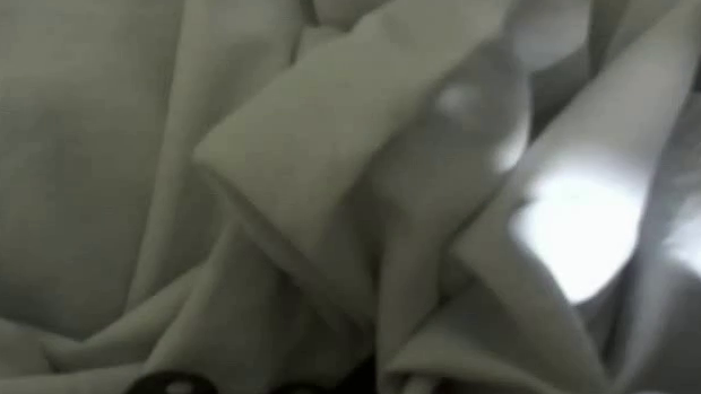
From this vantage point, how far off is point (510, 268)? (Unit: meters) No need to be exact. I'd say 0.12 meters.
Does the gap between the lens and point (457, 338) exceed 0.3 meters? No.
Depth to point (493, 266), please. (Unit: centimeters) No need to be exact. Looks like 12 centimeters.
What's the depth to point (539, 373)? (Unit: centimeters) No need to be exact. It's roughly 12 centimeters from the lens.
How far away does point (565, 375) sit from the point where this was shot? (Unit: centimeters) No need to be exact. Point (565, 375) sits about 12 centimeters away.
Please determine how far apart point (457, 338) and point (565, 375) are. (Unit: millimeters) Just about 16 millimeters.
